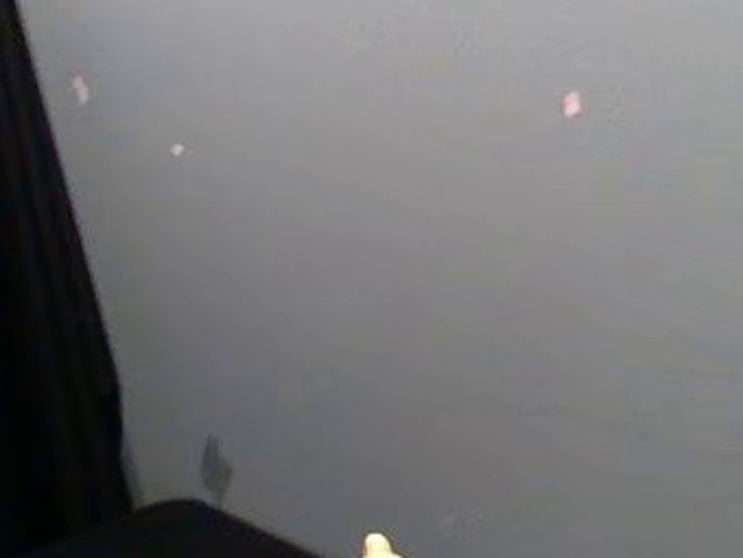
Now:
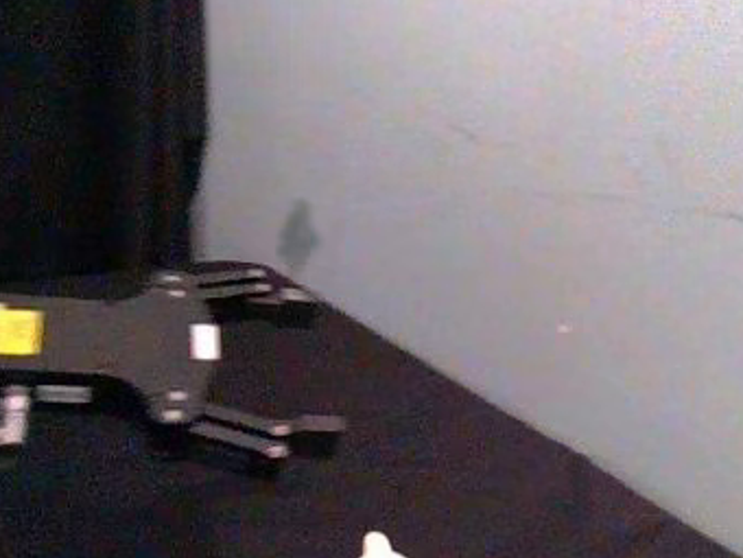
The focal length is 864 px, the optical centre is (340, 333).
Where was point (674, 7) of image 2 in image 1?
[447, 247]
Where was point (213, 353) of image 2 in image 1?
out of view
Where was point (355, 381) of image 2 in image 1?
out of view
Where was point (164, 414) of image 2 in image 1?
out of view
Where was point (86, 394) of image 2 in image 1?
out of view
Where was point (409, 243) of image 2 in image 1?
[306, 463]
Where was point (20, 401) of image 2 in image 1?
out of view
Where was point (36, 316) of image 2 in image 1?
out of view
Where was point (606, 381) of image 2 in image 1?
out of view
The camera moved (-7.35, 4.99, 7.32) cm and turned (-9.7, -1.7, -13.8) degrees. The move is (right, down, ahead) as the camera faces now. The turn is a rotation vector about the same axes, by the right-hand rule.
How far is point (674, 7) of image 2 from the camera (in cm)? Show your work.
Same point in image 1: (447, 247)
Lens distortion: small
Corrected for the turn = (447, 247) rotated by (9.7, 1.7, 13.8) degrees = (512, 129)
Parallax in x = 512 - 674 = -162 px
Pixels from centre = 512 - 340 = 172 px
Depth = (focal length * move right - pixels from centre * move ahead) / parallax = (864 * (-7.35) - 172 * 7.32) / (-162) = (-6350.4 - 1259.04) / (-162) = -7609.44 / (-162) = 47.0 cm
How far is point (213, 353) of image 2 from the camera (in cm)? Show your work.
Same point in image 1: out of view, so can't triangulate
Depth ~ 35.3 cm
